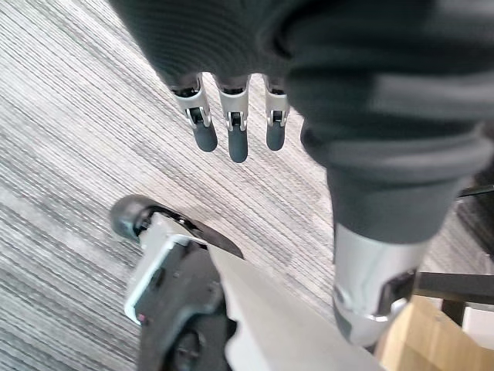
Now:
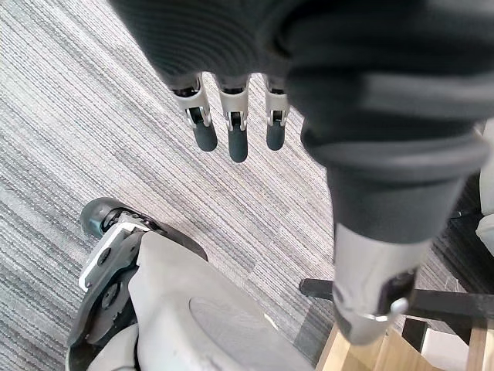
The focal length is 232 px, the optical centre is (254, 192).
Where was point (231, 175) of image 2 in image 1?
[258, 163]
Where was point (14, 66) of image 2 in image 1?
[8, 54]
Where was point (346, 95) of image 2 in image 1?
on the gripper
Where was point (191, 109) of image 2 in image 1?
on the gripper
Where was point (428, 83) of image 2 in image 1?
on the gripper
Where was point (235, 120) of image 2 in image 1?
on the gripper
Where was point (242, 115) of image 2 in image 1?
on the gripper
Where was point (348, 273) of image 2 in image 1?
on the gripper
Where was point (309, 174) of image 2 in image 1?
hidden
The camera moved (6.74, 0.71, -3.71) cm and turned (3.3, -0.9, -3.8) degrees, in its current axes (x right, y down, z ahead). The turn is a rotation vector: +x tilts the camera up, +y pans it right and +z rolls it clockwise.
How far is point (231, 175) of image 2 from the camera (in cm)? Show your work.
In image 1: (258, 163)
Lens distortion: small
Without the rotation = (258, 163) rotated by (-3.3, 0.9, 3.8) degrees = (263, 177)
Disparity in x = 263 - 231 = 32 px
Pixels from centre = 263 - 254 = 9 px
Depth = (focal length · move right - pixels from centre · move ahead) / disparity = (232 · 6.74 - 9 · (-3.71)) / 32 = (1563.68 - (-33.39)) / 32 = 1597.07 / 32 = 49.9 cm
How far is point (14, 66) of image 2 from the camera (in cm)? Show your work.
In image 1: (8, 54)
Lens distortion: too large to triangulate
Estimated depth ≈ 40.4 cm
